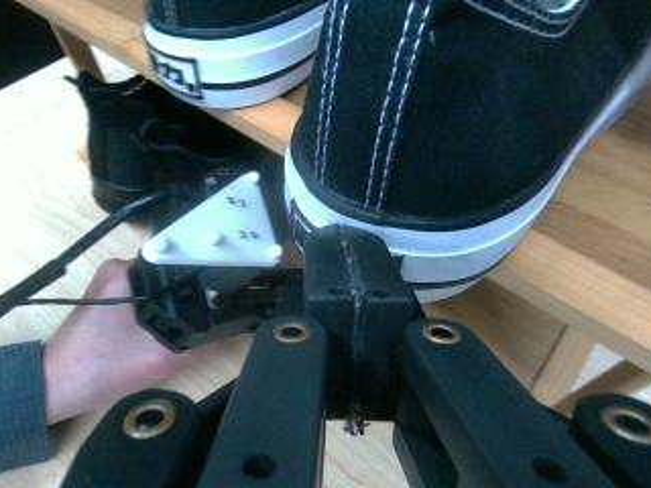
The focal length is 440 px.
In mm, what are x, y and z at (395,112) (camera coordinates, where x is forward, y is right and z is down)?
(91, 14, -27)

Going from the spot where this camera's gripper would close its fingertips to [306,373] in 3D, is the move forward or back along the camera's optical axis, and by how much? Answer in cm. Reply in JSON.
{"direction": "back", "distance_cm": 4.8}

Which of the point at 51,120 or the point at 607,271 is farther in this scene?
the point at 51,120

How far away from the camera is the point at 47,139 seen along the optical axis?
0.45 metres

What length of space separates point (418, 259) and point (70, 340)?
0.23 meters

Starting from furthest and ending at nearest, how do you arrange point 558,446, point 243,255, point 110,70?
point 110,70, point 243,255, point 558,446

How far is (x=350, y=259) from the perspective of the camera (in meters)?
0.09

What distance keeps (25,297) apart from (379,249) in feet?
0.76

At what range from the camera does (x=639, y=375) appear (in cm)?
19.1

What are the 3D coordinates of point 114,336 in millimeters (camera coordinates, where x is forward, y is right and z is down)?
(252, -124, 55)

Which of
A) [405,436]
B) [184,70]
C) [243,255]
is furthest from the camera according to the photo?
[243,255]

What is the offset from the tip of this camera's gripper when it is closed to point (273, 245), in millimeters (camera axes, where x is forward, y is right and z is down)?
(109, -28, -6)

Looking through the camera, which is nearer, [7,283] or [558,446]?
[558,446]

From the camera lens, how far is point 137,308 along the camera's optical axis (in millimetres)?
233

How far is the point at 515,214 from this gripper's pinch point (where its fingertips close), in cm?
5.6

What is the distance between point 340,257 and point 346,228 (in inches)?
0.95

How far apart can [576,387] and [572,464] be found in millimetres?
309

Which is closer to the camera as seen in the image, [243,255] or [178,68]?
[178,68]

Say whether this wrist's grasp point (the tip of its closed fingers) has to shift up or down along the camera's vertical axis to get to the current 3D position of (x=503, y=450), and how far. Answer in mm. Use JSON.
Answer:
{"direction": "down", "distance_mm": 17}

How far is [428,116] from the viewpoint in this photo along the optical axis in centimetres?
11.1

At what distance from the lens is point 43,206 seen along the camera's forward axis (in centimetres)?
39.8

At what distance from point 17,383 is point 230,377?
0.13 metres

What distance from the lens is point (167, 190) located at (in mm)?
231

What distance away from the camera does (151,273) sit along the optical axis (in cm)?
22.9

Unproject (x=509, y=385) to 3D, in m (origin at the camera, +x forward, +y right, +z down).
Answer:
(0.063, 0.025, 0.020)

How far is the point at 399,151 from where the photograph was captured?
3.73 inches

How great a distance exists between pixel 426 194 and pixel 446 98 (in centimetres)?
2.6
